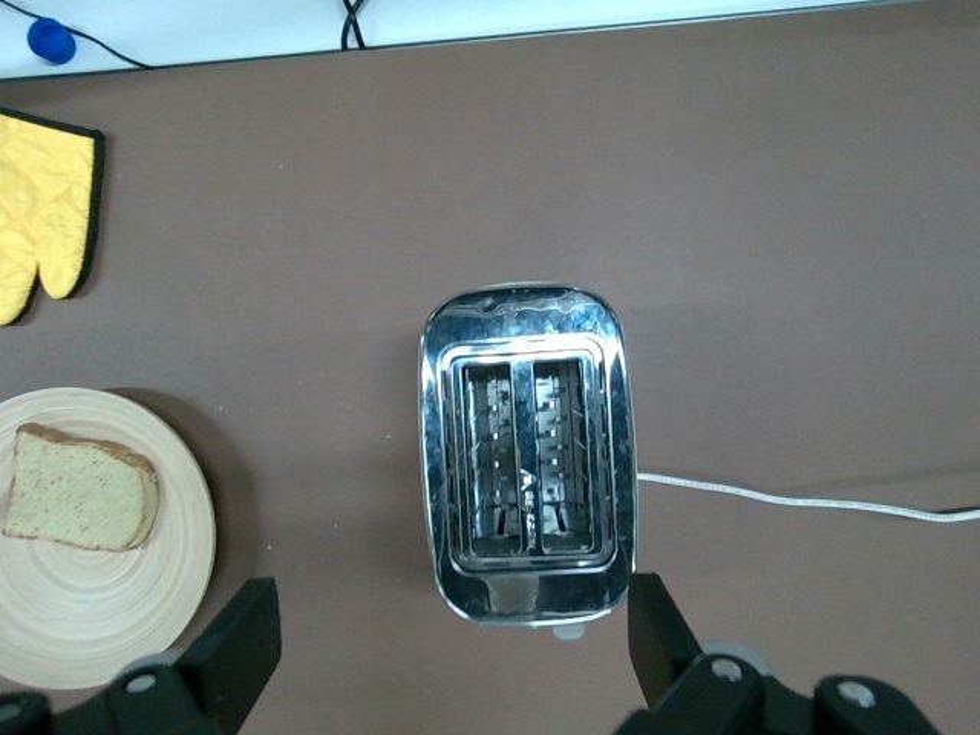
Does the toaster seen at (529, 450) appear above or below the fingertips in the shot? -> The toaster seen at (529, 450) appears above the fingertips in the shot.
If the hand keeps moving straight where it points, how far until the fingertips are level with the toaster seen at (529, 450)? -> 261 millimeters forward.
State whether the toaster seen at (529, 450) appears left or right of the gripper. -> I'd say right.
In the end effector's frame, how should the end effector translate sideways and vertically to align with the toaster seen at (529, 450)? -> It's 39 millimeters right and 29 millimeters down in the gripper's frame.
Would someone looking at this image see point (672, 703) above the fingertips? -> No.
